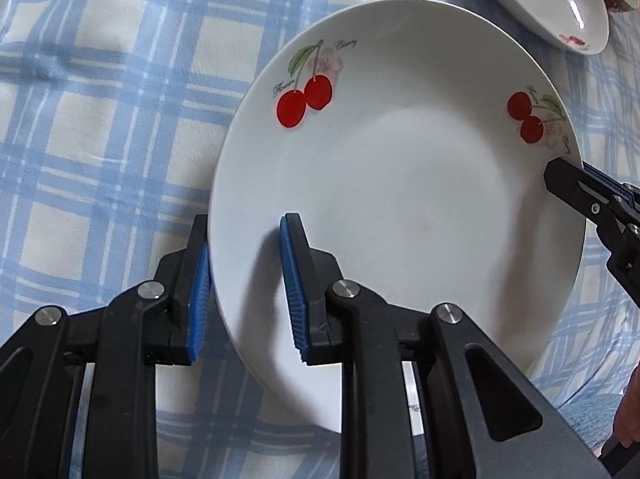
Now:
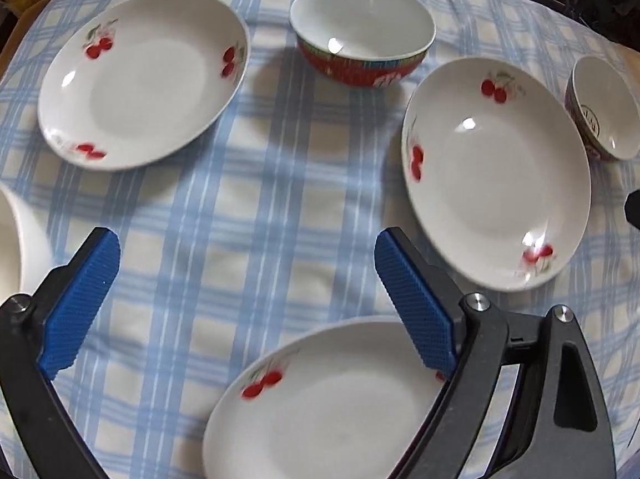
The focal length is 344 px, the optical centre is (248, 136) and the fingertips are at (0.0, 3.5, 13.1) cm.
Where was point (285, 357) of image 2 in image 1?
[334, 51]
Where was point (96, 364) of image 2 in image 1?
[43, 102]
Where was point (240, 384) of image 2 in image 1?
[271, 84]
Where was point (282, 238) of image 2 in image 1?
out of view
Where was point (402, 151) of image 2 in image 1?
out of view
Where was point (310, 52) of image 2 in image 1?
out of view
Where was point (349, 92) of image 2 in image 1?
out of view
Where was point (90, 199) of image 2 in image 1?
out of view
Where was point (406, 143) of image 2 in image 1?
out of view
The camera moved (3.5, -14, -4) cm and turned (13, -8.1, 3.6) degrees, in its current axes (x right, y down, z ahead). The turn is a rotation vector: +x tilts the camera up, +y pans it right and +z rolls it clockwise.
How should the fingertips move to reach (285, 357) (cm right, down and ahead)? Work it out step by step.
Match in image 1: (334, 51)
Lens distortion: too large to triangulate
Depth by eye ≈ 16.9 cm
Right of the camera ≈ 2.1 cm
Down from the camera ≈ 12.8 cm
From the fingertips = (right, down, depth) - fingertips = (2.1, 12.8, 16.9) - (0.0, 3.5, 13.1) = (2.1, 9.3, 3.8) cm
If I closed now, would that point be between the fingertips? no
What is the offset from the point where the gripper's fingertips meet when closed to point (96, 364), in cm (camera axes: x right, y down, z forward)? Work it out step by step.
Match in image 1: (43, 102)
Lens distortion: too large to triangulate
Depth by eye ≈ 18.6 cm
Right of the camera ≈ -10.8 cm
Down from the camera ≈ 16.2 cm
From the fingertips = (right, down, depth) - fingertips = (-10.8, 16.2, 18.6) - (0.0, 3.5, 13.1) = (-10.8, 12.7, 5.5) cm
If I closed now, would that point be between the fingertips? no
